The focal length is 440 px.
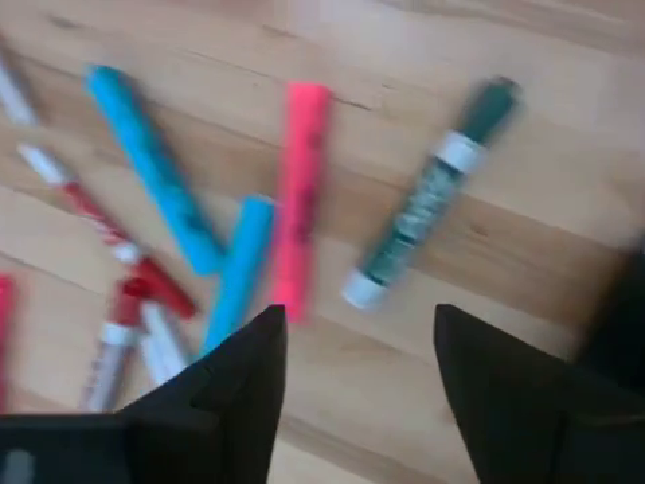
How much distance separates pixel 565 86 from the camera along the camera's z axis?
18.7 centimetres

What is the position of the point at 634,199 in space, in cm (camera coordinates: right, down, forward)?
(13.6, -1.8, 18.8)

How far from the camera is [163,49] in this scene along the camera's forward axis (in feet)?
0.73

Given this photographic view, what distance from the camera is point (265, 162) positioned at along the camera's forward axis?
225 mm

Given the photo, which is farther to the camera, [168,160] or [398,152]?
[168,160]

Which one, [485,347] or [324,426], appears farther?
[324,426]

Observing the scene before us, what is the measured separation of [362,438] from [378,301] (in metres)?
0.09

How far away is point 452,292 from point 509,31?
12.1 centimetres

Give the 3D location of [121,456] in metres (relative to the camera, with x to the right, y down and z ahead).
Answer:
(-0.017, 0.018, 0.035)

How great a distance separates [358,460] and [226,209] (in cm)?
16.3

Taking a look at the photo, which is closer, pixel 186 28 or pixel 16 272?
pixel 186 28

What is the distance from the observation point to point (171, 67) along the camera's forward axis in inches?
8.87

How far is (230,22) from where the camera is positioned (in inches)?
8.40

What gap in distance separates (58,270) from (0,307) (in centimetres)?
4.8

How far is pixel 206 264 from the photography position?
0.23 m

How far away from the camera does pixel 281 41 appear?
210 mm

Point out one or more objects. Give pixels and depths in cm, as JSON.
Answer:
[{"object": "green-and-white marker", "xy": [433, 195], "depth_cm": 19.6}, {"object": "pink marker", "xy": [296, 188], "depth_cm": 21.6}]

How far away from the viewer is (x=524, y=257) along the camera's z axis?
205 mm
